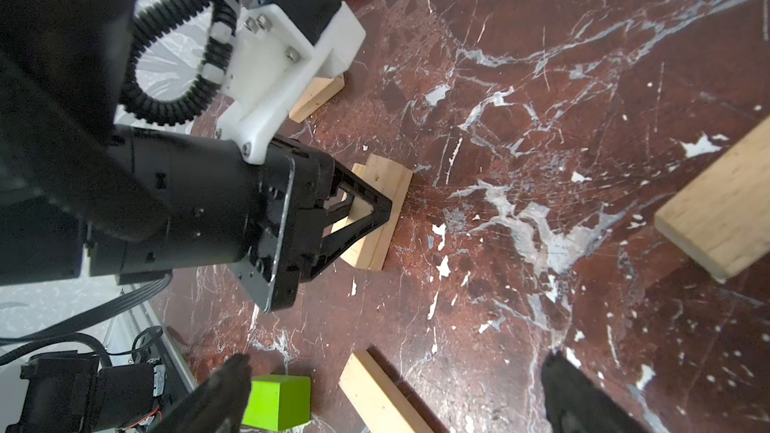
- If the slanted block seen at 276,411 were pushed farther away from the gripper in the camera view, which side of the gripper would it end up on, left or right?
= left
- If the gripper and the slanted block seen at 276,411 were listed in the camera's left-to-right order, would the slanted block seen at 276,411 come first?
= yes
